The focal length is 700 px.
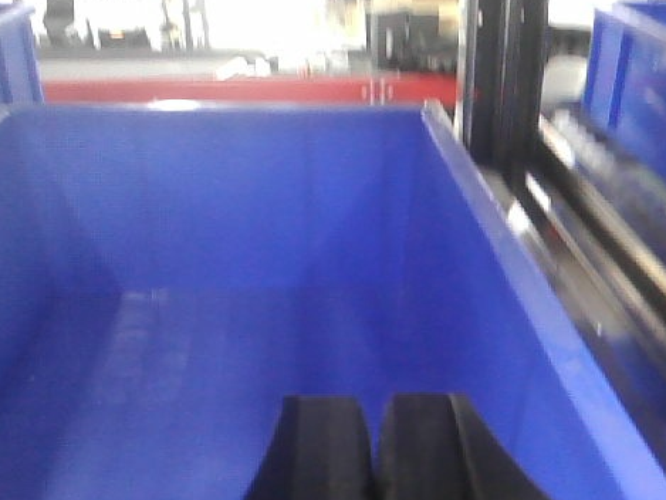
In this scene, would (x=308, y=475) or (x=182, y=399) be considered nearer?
(x=308, y=475)

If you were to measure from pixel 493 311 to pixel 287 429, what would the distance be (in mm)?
280

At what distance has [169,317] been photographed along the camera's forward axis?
0.596m

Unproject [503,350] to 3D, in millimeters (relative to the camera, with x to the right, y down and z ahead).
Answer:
(85, 50, 349)

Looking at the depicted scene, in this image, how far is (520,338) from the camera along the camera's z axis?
12.64 inches

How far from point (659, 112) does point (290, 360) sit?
22.73 inches

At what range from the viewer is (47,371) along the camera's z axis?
1.754ft

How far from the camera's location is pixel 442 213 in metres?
0.482

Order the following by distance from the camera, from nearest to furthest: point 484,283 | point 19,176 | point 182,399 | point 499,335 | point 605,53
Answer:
point 499,335 → point 484,283 → point 182,399 → point 19,176 → point 605,53

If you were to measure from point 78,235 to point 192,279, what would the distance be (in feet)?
0.323

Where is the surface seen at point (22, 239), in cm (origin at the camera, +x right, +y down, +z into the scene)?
(-23.7, -0.8, 55.9)

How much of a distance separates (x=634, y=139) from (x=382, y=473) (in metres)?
0.936

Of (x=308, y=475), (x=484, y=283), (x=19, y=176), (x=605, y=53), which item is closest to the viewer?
(x=308, y=475)

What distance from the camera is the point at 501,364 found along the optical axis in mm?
353

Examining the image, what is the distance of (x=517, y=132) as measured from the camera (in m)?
0.931

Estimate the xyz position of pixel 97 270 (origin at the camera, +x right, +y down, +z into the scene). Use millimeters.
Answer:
(-200, 18, 618)

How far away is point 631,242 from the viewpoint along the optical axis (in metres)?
0.699

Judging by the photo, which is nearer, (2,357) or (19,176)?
(2,357)

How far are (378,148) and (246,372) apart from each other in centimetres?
21.1

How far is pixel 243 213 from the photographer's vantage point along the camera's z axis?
0.605 meters

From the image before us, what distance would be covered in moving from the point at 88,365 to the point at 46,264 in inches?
4.33

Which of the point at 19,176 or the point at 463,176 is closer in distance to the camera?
the point at 463,176

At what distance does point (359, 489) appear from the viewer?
86 millimetres
